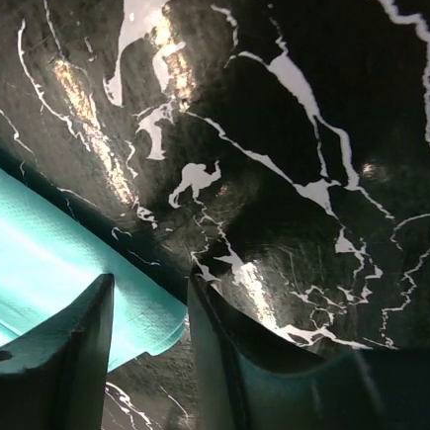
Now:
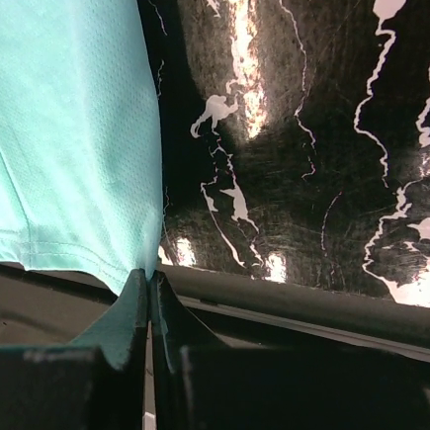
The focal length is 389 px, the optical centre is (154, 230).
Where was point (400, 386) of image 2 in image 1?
on the gripper
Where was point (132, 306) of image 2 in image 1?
on the gripper
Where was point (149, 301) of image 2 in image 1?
on the gripper
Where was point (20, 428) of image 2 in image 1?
on the gripper
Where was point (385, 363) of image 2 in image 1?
on the gripper
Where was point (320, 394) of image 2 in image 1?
on the gripper
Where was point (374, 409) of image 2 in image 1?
on the gripper
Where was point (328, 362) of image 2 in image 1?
on the gripper
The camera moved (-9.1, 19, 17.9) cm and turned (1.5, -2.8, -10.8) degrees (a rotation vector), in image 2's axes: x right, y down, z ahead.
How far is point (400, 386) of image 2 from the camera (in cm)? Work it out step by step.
In image 1: it moves with the camera, so can't triangulate
Depth ≈ 3.2 cm
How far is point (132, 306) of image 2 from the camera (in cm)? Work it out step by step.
In image 1: it moves with the camera, so can't triangulate
Depth ≈ 10.6 cm
